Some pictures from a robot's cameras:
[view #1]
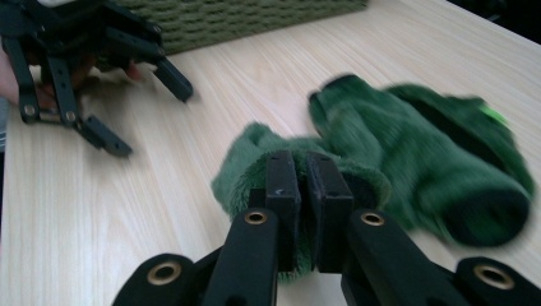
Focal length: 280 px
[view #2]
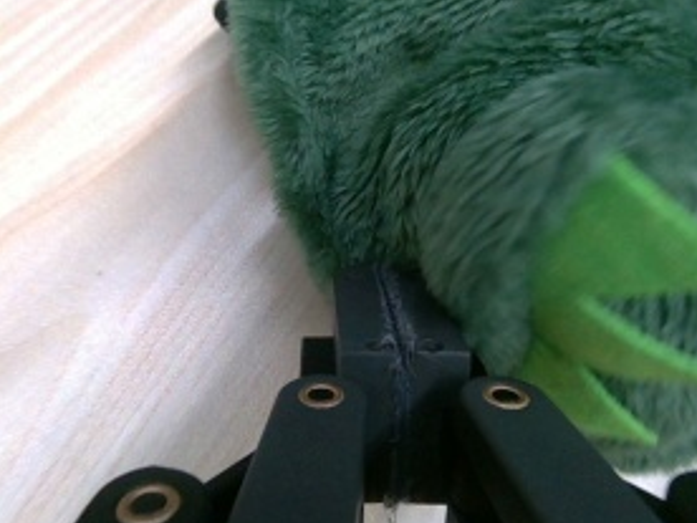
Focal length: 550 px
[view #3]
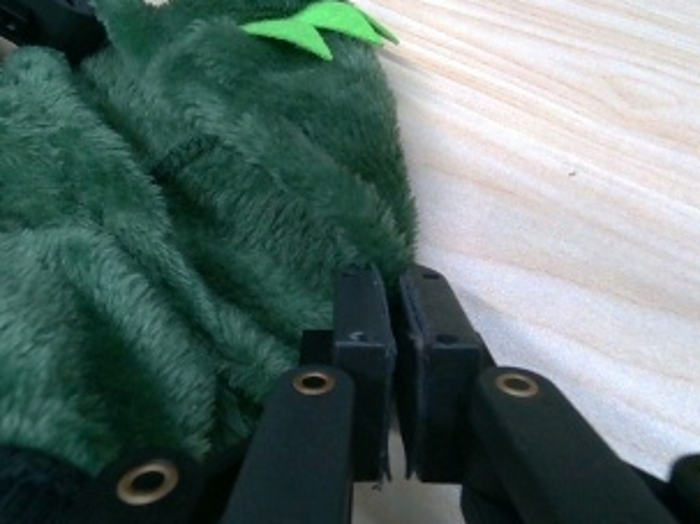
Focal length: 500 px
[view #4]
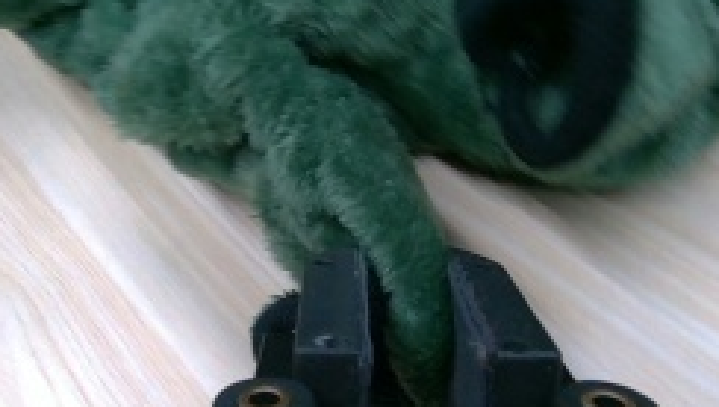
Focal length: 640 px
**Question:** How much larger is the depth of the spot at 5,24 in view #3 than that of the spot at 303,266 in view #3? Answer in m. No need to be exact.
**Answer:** Approximately 0.02m.

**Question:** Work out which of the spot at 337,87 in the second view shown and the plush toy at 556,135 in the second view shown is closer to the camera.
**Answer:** The nearer one is the plush toy at 556,135 in the second view shown.

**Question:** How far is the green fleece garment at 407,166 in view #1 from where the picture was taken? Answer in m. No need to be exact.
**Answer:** About 0.18m.

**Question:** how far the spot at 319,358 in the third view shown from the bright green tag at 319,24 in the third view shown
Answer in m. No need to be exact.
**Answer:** I'd say 0.07m.

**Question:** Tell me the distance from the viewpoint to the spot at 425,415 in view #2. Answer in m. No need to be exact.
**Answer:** Somewhere near 0.08m.

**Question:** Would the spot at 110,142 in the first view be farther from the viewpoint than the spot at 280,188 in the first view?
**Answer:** yes

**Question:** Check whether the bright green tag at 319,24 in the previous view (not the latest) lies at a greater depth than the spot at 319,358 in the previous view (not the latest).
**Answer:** yes

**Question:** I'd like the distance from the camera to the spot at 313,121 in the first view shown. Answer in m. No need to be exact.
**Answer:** The depth is 0.25m.

